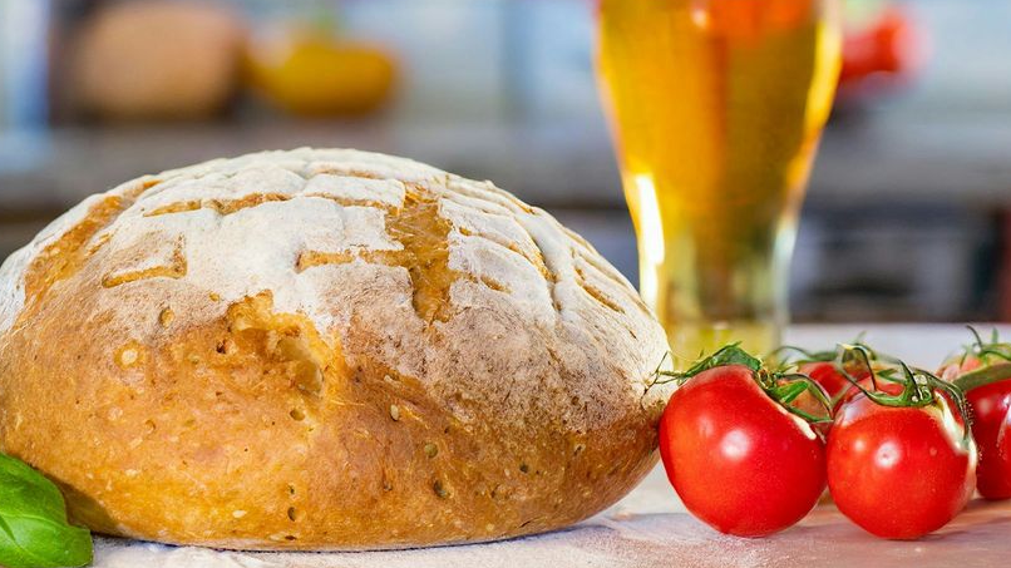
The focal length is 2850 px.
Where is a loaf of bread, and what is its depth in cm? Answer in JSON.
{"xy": [316, 360], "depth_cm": 84.4}
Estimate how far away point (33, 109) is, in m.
2.000
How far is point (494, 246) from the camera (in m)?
0.878
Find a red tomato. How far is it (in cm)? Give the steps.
Pixel: (739, 454)
Opposite edges: (677, 390), (799, 518)
Apparent span = sqrt((799 - 677)^2 + (518 - 390)^2) = 177 px
Actual span: about 5.2 cm
Distance from the camera = focal length * actual span / apparent span = 2850 * 5.2 / 177 = 83.7 cm
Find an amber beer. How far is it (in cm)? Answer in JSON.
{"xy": [714, 120], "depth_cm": 100.6}
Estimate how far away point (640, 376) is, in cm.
87.7
